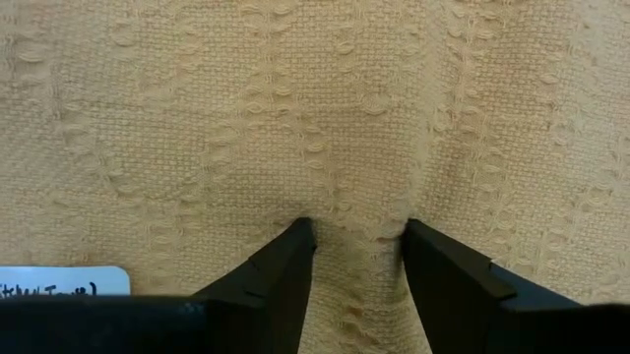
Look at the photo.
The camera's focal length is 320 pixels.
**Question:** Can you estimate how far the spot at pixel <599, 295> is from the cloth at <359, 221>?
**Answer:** Estimated: 92 millimeters.

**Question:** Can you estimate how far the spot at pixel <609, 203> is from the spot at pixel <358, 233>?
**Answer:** Estimated: 85 millimeters.

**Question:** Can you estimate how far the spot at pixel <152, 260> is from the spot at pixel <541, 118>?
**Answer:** Estimated: 131 millimeters.

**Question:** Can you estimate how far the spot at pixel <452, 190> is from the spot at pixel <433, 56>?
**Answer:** Estimated: 42 millimeters.

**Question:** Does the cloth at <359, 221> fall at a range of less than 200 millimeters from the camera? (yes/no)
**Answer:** Yes

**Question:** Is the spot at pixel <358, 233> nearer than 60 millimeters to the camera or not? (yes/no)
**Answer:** No

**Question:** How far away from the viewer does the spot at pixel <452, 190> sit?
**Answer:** 102 millimeters from the camera.

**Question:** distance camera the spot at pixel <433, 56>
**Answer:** Roughly 95 millimeters.

